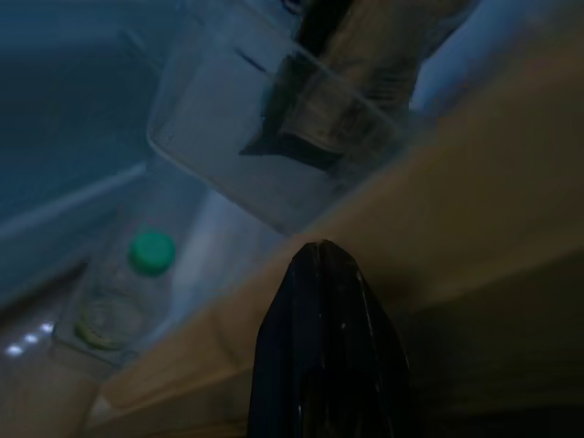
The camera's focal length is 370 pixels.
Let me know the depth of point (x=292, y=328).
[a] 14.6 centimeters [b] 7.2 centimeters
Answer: [b] 7.2 centimeters
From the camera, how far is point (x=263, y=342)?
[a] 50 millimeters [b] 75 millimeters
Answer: [b] 75 millimeters
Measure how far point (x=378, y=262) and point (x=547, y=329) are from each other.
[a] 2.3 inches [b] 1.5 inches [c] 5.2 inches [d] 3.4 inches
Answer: [b] 1.5 inches
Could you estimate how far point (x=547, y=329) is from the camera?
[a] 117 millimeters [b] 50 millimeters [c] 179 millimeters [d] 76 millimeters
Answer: [d] 76 millimeters
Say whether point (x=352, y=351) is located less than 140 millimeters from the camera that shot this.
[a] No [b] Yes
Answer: [b] Yes
